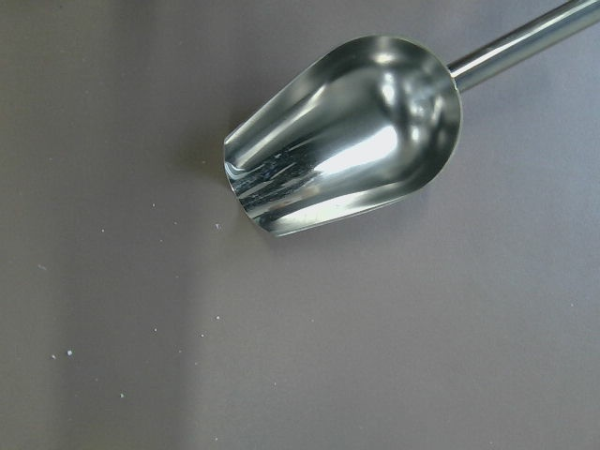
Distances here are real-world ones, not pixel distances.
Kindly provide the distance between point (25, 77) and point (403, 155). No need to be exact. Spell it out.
Ten inches

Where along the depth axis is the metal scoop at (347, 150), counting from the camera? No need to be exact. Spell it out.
Eleven inches

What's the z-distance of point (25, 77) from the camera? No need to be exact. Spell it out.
Eleven inches

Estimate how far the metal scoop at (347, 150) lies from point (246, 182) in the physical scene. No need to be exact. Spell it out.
Three inches

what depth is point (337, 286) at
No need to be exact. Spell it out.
Twelve inches

